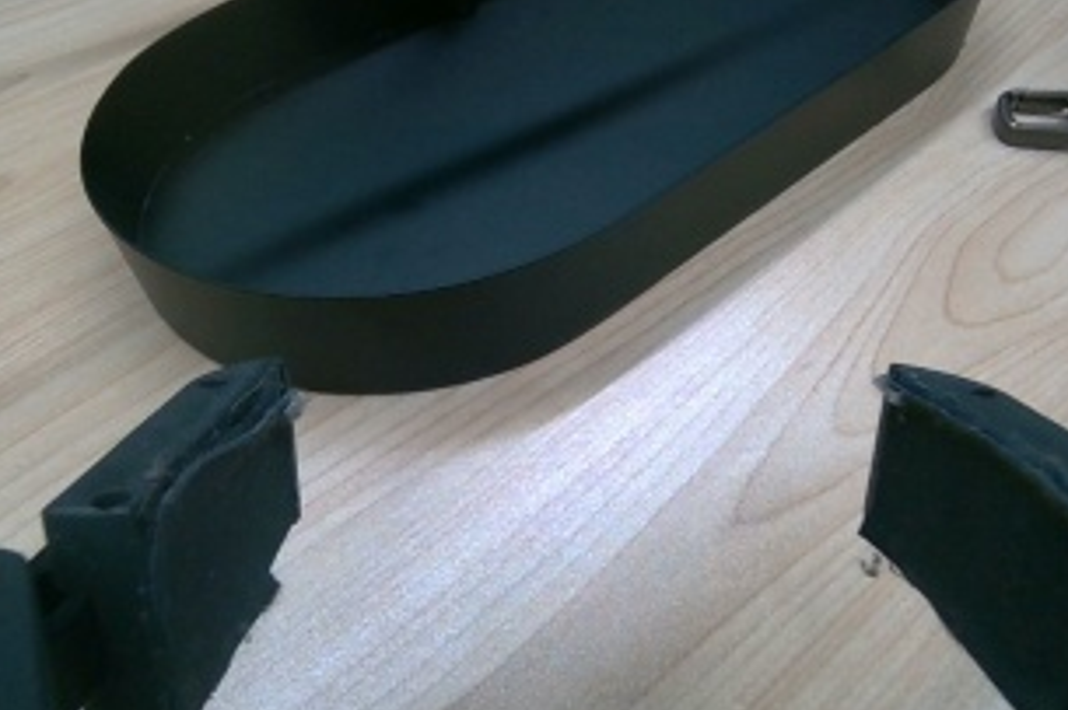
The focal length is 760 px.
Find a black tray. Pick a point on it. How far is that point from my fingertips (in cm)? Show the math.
Where the fingertips would meet: at (572, 411), depth ≈ 11.4 cm
Black tray: at (344, 313), depth ≈ 14.8 cm
Forward = object depth - fingertip depth = 14.8 - 11.4 = 3.4 cm
Right of the fingertips ≈ -4.1 cm
Down from the fingertips ≈ -1.7 cm
Straight-line distance = sqrt(forward^2 + right^2 + down^2) = sqrt(3.4^2 + (-4.1)^2 + (-1.7)^2) = 5.6 cm
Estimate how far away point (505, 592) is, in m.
0.138
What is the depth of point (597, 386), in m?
0.167
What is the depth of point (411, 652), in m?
0.132
